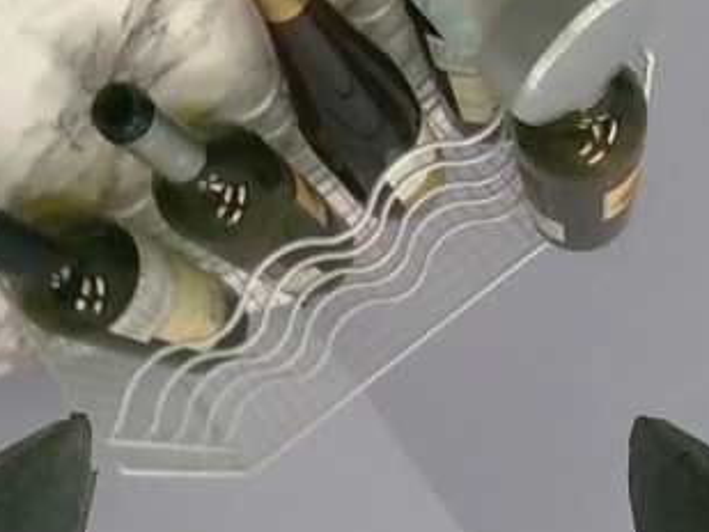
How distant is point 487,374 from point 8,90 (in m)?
0.532

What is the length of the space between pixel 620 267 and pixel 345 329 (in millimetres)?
236

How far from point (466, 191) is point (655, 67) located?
0.588 ft

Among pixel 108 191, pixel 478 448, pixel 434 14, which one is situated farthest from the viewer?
pixel 478 448

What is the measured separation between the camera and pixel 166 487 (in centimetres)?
72.4

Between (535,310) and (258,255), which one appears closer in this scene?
(258,255)

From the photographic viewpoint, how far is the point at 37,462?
12.4 centimetres

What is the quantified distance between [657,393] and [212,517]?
383 mm

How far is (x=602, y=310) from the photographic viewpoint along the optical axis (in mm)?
761

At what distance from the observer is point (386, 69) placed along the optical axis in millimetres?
530

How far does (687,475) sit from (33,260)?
1.326 ft

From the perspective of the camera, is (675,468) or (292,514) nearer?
(675,468)

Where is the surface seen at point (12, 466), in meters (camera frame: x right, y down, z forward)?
(-0.045, 0.027, 0.119)

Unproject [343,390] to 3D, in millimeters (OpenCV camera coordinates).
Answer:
(-9, 100, 712)

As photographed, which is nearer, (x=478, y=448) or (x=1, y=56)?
(x=1, y=56)

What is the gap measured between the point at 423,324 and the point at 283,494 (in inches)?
7.96

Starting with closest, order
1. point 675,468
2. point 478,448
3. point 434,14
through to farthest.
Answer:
point 675,468 < point 434,14 < point 478,448

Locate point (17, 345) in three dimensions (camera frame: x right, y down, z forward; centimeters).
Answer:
(-23.5, 5.6, 63.6)

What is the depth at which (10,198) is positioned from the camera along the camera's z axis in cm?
50.3

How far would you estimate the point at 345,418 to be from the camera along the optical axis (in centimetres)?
89.0

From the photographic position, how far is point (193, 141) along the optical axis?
0.474 metres

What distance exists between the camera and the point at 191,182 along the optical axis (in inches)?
19.32

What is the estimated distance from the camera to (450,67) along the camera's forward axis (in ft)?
1.763
